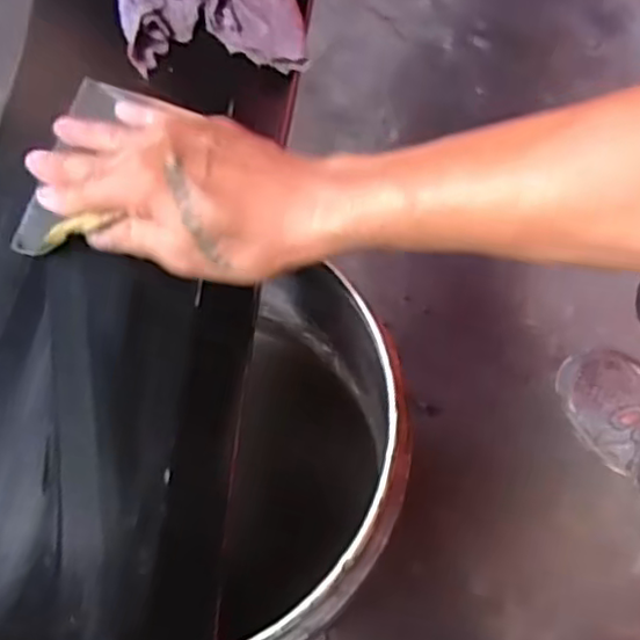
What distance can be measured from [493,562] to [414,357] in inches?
9.42

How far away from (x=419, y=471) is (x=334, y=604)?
361 millimetres

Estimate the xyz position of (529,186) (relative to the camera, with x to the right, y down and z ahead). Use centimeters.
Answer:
(10.2, -6.1, 34.3)

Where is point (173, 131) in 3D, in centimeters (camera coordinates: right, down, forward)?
(-6.7, -8.8, 38.8)

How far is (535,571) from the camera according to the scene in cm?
70.3

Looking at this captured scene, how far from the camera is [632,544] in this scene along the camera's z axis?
0.70 meters

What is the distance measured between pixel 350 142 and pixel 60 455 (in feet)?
2.30

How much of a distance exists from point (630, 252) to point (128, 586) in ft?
0.99

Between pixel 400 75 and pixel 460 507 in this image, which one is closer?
pixel 460 507

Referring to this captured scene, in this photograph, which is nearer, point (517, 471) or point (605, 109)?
point (605, 109)

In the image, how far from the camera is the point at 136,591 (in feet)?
1.20

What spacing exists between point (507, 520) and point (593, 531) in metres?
0.09

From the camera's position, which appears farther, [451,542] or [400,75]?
[400,75]

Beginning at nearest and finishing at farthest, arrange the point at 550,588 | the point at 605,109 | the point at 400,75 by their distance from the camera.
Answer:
the point at 605,109
the point at 550,588
the point at 400,75

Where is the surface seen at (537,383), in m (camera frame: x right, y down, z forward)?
(0.250, 0.073, 0.779)

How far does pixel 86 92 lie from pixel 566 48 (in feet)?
2.35

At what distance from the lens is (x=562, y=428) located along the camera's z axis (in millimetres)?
755

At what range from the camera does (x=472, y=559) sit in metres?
0.71

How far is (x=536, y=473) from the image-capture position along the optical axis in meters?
0.74

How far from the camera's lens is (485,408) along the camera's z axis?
76.7 centimetres

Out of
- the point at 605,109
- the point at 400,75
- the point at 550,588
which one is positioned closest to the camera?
the point at 605,109

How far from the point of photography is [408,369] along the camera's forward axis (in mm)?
776

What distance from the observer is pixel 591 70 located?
962 millimetres
